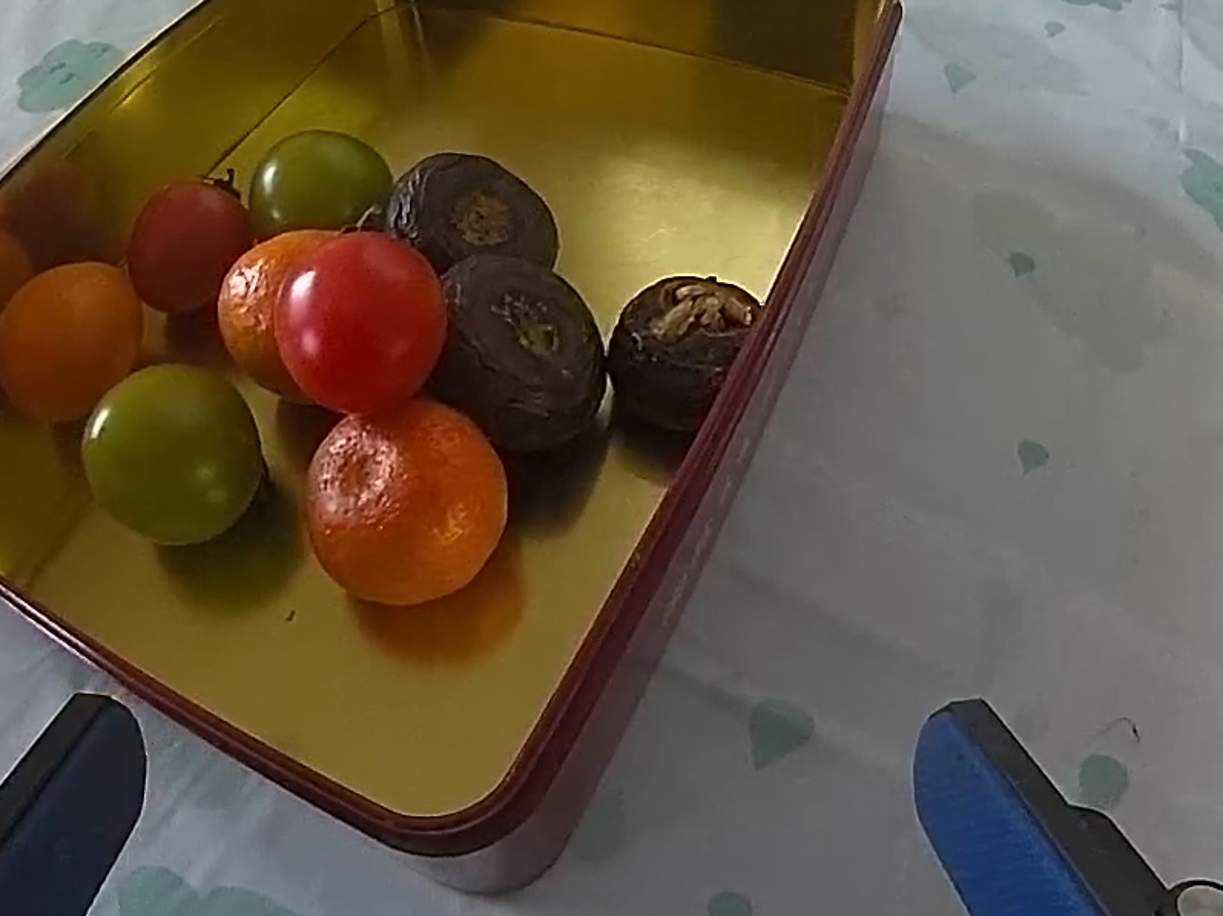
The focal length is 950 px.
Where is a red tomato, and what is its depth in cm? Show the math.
Position in the image: (364, 310)
Endpoints: (320, 404), (401, 242)
Apparent size = sqrt((401 - 320)^2 + (404 - 242)^2) = 181 px
Real size ≈ 3.1 cm
Depth = focal length * real size / apparent size = 950 * 3.1 / 181 = 16.3 cm
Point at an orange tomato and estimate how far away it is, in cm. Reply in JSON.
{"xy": [65, 338], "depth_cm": 19.5}
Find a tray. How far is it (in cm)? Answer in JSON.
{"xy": [679, 82], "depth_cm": 26.7}
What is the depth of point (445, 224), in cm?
20.1
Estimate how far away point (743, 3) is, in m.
0.249
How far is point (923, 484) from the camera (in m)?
0.185
